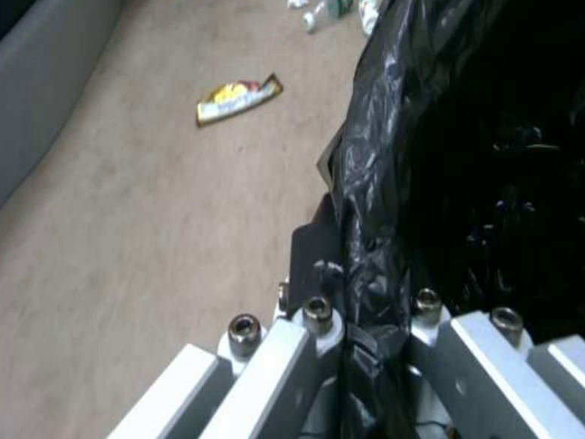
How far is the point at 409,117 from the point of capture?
4.28 inches

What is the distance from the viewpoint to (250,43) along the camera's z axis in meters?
1.013

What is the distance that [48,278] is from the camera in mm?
670

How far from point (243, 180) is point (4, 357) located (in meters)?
0.446

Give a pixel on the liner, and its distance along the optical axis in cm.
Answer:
[390, 161], 10.9 cm

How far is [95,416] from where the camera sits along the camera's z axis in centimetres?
51.6

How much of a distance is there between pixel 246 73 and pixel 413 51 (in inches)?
34.39

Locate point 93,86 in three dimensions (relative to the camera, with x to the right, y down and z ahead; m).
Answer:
(-0.555, -0.278, 1.025)

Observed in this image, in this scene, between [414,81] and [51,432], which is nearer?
[414,81]

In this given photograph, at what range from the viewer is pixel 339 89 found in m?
0.832

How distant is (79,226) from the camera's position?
0.730m

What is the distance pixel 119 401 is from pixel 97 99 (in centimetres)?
69.6

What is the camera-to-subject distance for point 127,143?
0.856 metres

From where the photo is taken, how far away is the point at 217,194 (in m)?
0.715

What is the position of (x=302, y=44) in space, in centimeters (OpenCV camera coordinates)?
(2.7, -34.7, 96.8)

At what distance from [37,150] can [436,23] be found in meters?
0.992

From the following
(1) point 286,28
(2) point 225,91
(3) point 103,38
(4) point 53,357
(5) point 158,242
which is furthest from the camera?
(3) point 103,38

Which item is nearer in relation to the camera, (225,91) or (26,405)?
(26,405)
